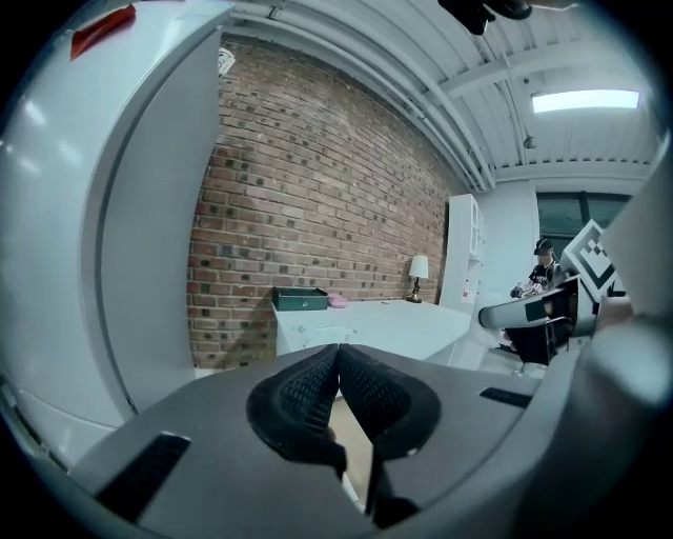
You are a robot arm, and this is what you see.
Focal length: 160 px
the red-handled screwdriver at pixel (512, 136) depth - no red-handled screwdriver in this image
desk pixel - (367, 320)
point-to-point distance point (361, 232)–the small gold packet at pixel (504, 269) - no small gold packet in view
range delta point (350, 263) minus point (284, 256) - 233 mm
